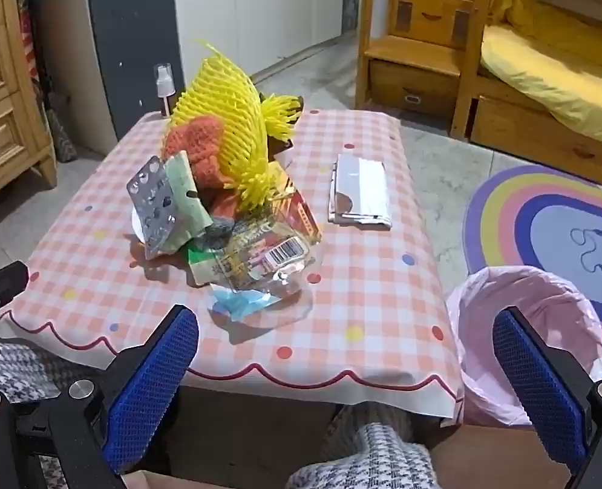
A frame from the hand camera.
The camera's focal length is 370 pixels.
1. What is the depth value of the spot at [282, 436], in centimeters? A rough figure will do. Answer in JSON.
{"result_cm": 63}
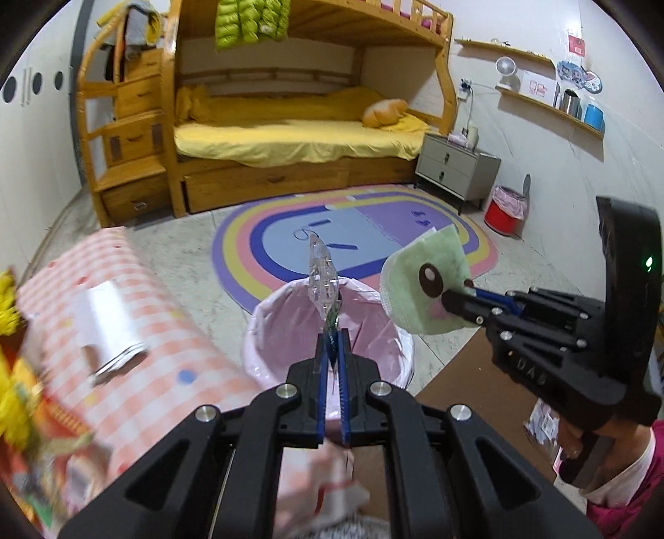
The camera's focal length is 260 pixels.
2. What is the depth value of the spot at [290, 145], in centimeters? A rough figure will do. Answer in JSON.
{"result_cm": 115}
